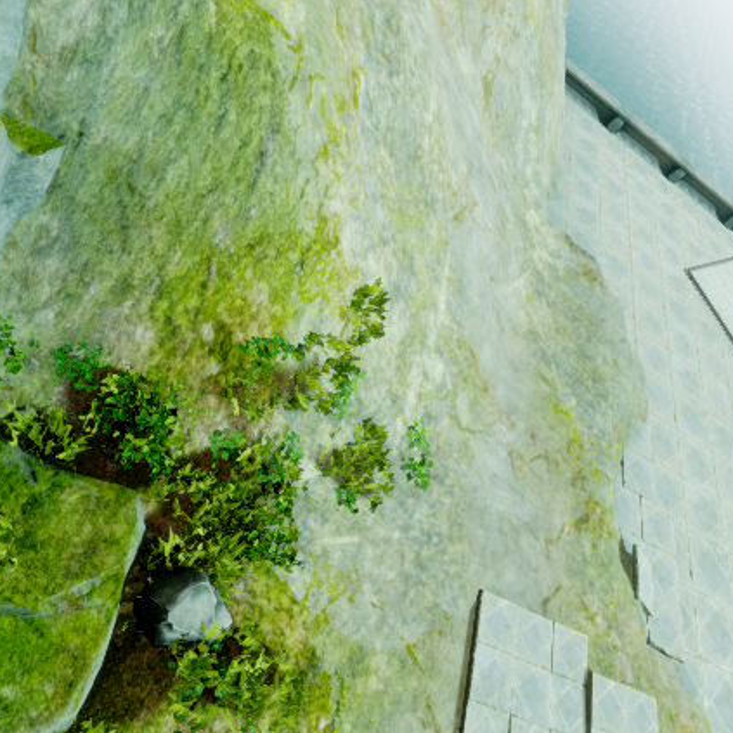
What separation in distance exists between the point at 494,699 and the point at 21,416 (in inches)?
300

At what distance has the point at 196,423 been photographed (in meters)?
7.52

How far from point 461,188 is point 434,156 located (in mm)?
1294

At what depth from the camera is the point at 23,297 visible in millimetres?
6566

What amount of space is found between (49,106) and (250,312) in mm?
3010

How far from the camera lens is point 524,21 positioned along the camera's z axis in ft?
48.1

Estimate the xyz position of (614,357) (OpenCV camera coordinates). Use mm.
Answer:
(6618, -240, 14393)

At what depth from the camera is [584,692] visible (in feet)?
30.3

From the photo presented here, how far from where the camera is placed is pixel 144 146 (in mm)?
5900

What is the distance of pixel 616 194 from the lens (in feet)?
66.2

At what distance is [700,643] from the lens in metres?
12.0

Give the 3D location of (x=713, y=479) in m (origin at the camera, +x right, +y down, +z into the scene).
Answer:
(9.75, 3.15, 15.07)

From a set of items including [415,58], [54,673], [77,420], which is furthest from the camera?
[415,58]

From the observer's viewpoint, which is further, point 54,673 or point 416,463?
point 416,463

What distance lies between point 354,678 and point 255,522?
100.0 inches

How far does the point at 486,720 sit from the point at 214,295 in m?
7.24

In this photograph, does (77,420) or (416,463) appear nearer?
(77,420)

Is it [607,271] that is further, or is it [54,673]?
[607,271]

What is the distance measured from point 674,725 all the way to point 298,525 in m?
8.17

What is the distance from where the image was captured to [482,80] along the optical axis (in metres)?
13.8

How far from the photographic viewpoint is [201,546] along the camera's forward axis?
6884mm

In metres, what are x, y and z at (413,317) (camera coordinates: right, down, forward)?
(0.85, -0.87, 9.78)

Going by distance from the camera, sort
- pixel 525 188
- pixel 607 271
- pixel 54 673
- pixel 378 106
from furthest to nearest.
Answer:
pixel 607 271, pixel 525 188, pixel 378 106, pixel 54 673
